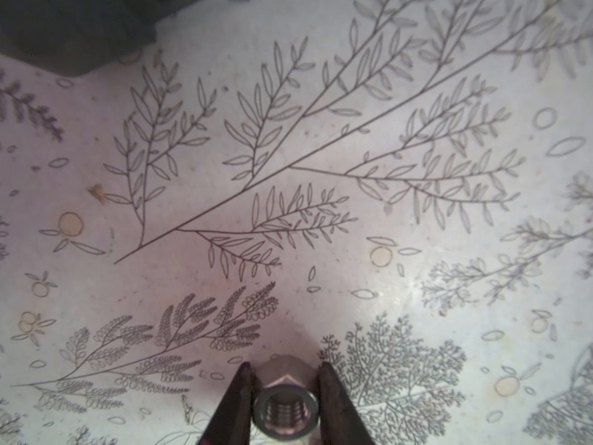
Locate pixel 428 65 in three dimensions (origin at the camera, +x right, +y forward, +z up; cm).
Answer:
(3.9, 7.8, 4.3)

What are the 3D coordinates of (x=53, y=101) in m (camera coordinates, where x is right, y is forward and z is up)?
(-0.076, 0.076, 0.035)

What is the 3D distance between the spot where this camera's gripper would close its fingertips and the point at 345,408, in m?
0.028

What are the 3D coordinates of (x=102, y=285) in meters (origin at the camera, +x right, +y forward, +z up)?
(-0.071, 0.087, -0.022)

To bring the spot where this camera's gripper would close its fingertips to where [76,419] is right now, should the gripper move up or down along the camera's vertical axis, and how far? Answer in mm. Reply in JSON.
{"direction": "down", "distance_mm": 22}

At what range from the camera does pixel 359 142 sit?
8.1cm

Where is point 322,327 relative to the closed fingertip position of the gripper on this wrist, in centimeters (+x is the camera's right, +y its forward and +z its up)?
(1.4, 0.0, 1.8)

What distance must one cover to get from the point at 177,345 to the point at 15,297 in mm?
62

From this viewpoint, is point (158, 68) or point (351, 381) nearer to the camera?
point (158, 68)

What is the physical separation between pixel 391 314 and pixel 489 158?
0.189ft

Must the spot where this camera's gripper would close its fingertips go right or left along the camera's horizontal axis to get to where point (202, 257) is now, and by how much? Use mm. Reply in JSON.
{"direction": "left", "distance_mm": 29}

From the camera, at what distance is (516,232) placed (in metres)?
0.087

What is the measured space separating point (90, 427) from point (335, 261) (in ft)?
0.399

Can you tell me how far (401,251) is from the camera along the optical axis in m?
0.088

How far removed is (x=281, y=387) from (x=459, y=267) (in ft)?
0.238

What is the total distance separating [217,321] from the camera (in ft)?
0.298

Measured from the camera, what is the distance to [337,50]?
76mm

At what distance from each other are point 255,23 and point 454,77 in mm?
61

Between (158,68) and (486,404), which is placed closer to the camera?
(158,68)

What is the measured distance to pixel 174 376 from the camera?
95mm

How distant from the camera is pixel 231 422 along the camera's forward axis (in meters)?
0.065

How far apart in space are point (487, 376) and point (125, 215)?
0.477 feet

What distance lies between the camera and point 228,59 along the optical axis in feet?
0.248

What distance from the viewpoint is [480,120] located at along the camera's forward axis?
0.081 meters
